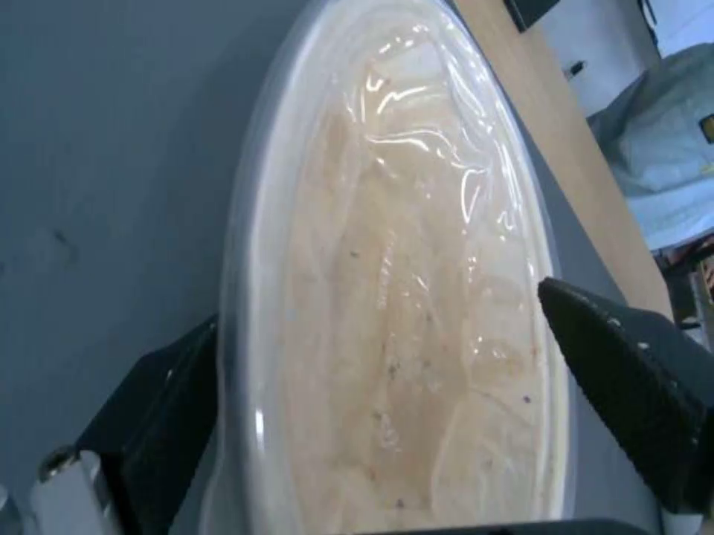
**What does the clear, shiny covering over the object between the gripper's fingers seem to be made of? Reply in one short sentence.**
It seems to be made of thin, clear plastic film.

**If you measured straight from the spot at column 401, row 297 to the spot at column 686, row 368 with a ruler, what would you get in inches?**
4.2 in

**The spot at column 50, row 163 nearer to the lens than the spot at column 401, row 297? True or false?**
True

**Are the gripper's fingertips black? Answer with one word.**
Yes

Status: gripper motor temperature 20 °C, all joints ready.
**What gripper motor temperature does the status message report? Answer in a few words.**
20 °C

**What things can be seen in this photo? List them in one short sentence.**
I can see a clear-wrapped package with pale tan contents, two gripper fingers, a dark grey surface, a tan wood-like strip and some pale blue-grey fabric.

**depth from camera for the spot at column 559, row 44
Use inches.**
95.5 in

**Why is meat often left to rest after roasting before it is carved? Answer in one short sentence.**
Resting helps the meat keep its juices when it is cut.

